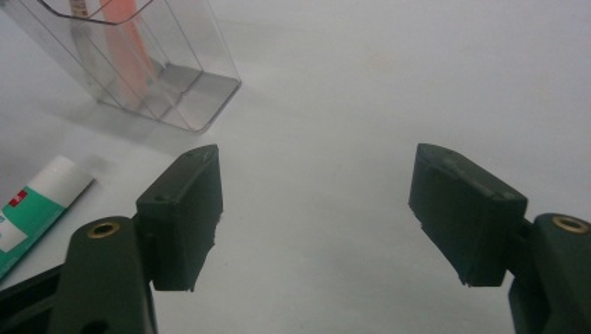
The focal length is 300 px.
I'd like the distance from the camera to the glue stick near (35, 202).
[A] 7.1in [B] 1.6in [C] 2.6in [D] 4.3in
A
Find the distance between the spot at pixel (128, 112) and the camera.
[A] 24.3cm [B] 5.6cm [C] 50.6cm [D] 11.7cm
A
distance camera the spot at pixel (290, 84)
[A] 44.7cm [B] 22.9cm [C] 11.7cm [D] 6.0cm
B
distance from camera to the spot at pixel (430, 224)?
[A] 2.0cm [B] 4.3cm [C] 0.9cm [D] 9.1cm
D
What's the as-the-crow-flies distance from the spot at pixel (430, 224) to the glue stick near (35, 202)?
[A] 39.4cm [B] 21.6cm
B
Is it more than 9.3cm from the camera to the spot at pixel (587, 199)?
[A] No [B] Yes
B
